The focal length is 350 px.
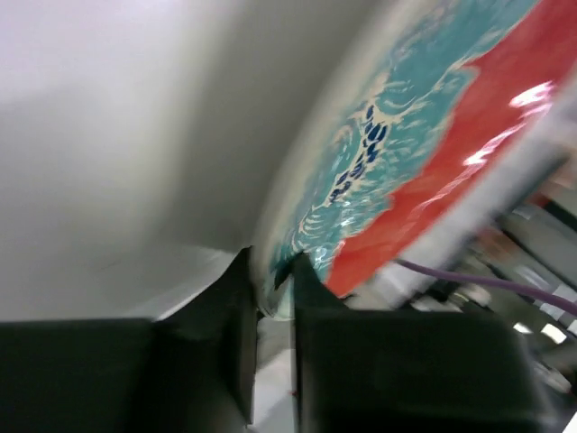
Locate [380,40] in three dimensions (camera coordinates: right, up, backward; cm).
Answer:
(2.6, 5.1, -10.2)

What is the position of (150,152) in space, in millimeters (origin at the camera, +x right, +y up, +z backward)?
(-33, 15, -82)

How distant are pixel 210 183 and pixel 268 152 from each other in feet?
0.067

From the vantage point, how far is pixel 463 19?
11.7 centimetres

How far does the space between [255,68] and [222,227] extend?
5.9 cm

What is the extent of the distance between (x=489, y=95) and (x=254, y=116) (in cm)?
12.8

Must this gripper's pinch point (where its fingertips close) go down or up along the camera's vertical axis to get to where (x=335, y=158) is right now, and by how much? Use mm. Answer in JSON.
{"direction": "up", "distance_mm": 39}

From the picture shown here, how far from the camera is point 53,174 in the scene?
71 mm

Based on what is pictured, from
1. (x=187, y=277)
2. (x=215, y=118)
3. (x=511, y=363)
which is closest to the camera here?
(x=511, y=363)

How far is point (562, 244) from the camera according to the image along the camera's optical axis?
1.710 metres

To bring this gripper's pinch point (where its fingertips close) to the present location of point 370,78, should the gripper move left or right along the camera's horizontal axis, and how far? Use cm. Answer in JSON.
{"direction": "right", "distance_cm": 3.1}

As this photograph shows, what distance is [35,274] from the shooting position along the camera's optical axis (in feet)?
0.283

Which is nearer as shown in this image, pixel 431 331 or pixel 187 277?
pixel 431 331

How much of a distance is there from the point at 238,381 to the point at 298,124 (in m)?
0.073

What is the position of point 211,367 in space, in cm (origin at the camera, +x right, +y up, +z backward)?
(-1.3, -2.3, -5.5)

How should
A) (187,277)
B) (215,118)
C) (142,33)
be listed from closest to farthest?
(142,33)
(215,118)
(187,277)

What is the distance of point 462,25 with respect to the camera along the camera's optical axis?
119 mm

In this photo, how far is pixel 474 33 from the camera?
0.126 m

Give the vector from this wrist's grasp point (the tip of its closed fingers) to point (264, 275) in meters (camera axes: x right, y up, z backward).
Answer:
(-0.003, -0.002, 0.025)

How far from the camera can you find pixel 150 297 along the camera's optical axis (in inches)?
4.99

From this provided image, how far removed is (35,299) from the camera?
0.302 ft

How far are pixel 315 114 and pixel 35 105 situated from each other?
72mm

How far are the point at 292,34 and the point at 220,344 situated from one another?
0.070 m

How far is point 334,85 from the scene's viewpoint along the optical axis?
0.106 metres

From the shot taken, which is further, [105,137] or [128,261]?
[128,261]

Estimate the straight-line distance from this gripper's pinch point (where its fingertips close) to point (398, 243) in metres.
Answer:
0.098

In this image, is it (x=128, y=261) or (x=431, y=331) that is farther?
(x=128, y=261)
